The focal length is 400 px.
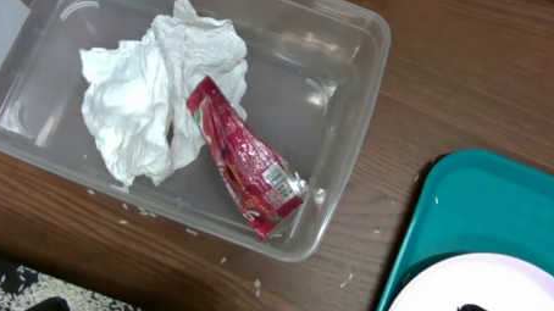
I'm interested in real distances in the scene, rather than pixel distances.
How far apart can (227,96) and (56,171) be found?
0.165 meters

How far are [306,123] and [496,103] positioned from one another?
0.186 meters

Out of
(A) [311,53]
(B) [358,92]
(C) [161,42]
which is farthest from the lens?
(A) [311,53]

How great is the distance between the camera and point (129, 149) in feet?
1.119

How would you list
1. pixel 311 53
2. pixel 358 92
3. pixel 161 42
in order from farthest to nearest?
pixel 311 53 → pixel 161 42 → pixel 358 92

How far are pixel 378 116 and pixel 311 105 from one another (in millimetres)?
65

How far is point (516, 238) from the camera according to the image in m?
0.360

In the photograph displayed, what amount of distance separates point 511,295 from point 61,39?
1.572ft

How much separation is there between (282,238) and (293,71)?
0.160 meters

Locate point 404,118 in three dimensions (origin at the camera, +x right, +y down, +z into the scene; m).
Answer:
(0.121, -0.035, 0.386)

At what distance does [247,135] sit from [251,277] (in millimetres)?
125

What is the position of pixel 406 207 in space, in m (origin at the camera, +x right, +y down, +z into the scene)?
(0.119, 0.048, 0.365)

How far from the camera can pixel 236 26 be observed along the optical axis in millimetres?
387

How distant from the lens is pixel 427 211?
36.2cm

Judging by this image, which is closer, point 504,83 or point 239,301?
point 239,301

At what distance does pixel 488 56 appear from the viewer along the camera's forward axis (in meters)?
0.404

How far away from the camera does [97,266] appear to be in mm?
342

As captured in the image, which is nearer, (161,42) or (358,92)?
(358,92)

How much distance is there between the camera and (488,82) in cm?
39.8

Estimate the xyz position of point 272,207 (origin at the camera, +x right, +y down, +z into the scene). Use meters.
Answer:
(-0.004, 0.044, 0.333)

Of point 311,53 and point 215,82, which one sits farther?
point 311,53

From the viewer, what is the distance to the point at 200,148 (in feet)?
1.191

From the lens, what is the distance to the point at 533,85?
39.9 cm
